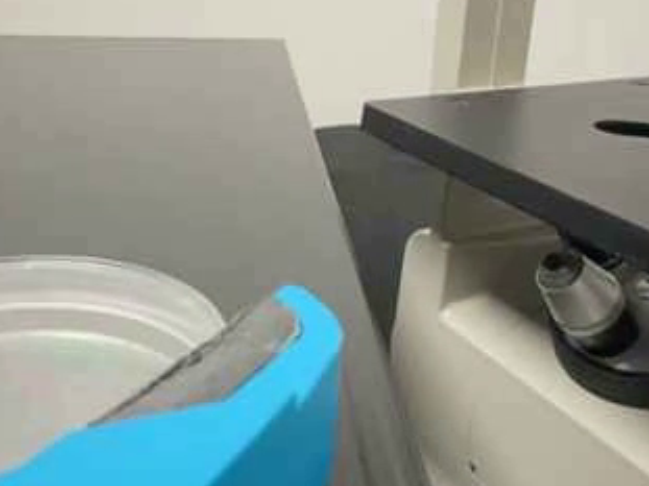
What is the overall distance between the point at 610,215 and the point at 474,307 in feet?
0.47

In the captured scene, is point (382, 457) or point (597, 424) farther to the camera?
point (597, 424)

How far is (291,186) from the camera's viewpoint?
0.34 meters

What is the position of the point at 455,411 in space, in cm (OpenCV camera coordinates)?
(5.5, 7.2, 39.0)

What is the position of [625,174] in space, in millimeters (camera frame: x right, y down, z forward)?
(94, -22, 288)

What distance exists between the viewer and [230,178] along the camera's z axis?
343 millimetres

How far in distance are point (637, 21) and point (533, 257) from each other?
0.79 metres

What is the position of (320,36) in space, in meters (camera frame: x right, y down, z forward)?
(-0.005, -0.246, 1.073)

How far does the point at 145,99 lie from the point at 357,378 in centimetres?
28.7

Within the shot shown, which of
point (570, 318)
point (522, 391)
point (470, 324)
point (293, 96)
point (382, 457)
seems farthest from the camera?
point (293, 96)

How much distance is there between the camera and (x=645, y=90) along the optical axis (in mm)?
403

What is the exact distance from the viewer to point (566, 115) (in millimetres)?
352

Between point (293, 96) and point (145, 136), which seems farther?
point (293, 96)

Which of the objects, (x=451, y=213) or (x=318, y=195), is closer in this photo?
(x=318, y=195)

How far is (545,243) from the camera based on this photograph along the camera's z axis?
1.332 ft

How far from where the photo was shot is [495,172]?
0.960 ft

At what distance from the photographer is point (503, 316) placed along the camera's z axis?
0.38m

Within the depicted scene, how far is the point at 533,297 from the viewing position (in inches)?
15.29

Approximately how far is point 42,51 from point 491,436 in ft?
1.22

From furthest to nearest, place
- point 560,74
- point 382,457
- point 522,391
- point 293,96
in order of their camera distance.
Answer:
point 560,74 > point 293,96 > point 522,391 > point 382,457

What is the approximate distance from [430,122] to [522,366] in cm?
10.0

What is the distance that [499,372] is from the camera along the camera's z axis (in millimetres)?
359

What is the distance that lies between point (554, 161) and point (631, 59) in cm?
88.8
